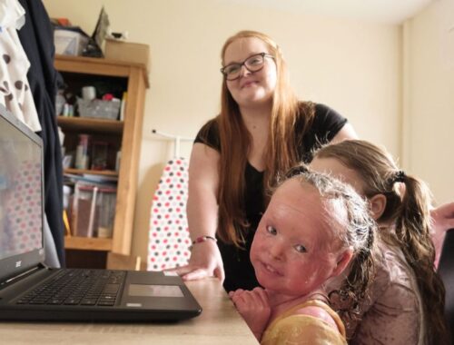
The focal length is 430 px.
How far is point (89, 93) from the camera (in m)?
2.40
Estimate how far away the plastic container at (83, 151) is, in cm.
247.1
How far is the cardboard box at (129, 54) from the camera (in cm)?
241.8
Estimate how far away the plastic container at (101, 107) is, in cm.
238.1
